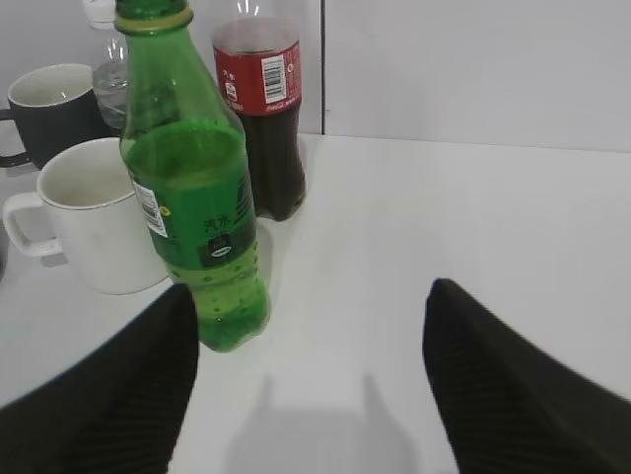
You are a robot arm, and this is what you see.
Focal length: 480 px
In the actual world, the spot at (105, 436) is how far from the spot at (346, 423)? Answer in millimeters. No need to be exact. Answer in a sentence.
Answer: Going straight from the spot at (105, 436) to the spot at (346, 423) covers 242 mm.
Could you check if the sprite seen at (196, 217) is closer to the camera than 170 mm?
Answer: no
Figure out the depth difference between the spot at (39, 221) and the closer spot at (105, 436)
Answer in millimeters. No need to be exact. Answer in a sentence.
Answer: The range offset of the spot at (39, 221) beyond the spot at (105, 436) is 311 mm.
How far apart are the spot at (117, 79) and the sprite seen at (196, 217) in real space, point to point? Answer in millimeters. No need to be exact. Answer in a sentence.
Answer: The spot at (117, 79) and the sprite seen at (196, 217) sit about 180 mm from each other.
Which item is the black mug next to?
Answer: The black mug is next to the clear bottle, behind the white mug.
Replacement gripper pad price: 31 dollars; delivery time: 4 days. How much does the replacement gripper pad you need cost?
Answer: 31 dollars
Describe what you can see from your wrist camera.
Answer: Bottles, including a green one and a dark one with a red label, stand with a white mug and a black mug on a white surface, with two dark, blurry gripper fingers in the foreground.
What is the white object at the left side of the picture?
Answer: A white mug
